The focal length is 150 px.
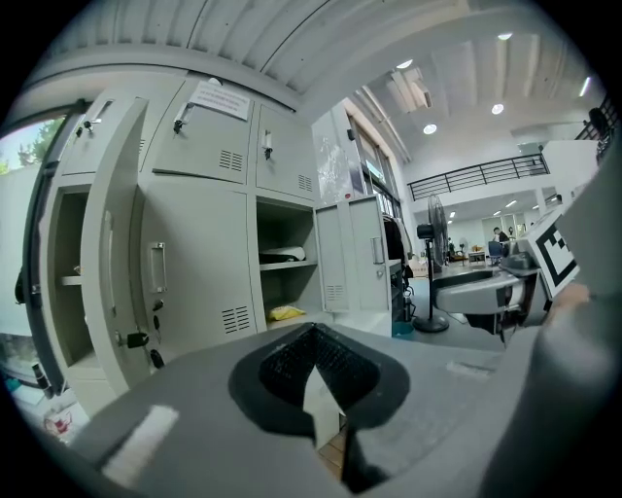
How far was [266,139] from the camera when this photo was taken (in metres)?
0.448

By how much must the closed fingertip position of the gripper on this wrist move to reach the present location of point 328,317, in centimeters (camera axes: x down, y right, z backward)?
(22.3, 5.7, -44.9)

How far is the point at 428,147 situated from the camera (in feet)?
12.948

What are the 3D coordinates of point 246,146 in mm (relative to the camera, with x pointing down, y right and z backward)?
(-333, -212, -394)

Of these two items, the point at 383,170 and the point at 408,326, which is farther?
the point at 383,170

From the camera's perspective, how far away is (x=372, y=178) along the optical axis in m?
2.979

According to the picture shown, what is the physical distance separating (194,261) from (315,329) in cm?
32.4

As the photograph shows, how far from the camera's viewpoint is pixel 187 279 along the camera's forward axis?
0.863ft

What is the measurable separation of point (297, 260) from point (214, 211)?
0.391m

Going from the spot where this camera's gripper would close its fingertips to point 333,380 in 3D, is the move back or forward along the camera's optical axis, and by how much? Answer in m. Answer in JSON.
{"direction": "back", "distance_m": 0.034}

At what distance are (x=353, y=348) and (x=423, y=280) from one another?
418.3cm

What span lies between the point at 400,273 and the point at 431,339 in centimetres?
76.9

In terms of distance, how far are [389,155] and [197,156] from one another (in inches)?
244.49

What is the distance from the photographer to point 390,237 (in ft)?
6.684

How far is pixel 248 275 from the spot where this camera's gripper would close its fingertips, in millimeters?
316

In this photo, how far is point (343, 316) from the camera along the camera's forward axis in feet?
1.920

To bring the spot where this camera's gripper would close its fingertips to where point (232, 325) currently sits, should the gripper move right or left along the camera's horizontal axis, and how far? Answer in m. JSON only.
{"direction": "left", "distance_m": 0.208}

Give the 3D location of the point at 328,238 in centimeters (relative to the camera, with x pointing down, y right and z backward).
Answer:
(-4.0, 6.2, -55.9)

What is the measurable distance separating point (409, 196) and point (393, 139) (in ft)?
7.195

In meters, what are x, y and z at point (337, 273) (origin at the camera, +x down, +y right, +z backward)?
(0.092, 0.096, -0.539)

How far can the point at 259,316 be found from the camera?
14.72 inches

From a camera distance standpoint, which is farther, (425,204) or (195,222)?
(425,204)

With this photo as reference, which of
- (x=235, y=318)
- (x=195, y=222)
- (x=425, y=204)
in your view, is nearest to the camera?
(x=195, y=222)

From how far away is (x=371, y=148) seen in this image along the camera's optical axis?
369.5cm

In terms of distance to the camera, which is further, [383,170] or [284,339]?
[383,170]

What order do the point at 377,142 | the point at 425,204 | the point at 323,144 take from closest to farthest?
the point at 323,144 → the point at 377,142 → the point at 425,204

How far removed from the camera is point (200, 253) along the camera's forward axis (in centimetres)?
29.2
